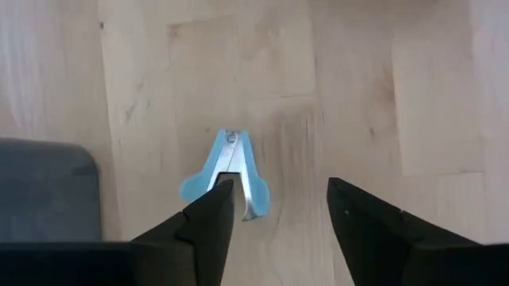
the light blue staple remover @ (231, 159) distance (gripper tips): 50 millimetres
